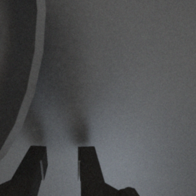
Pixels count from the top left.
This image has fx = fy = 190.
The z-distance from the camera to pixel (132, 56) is 12 cm.
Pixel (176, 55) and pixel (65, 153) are 10 cm apart.
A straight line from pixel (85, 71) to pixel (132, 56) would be 3 cm long.
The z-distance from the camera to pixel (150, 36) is 12 cm.
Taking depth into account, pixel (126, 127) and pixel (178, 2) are 10 cm apart.
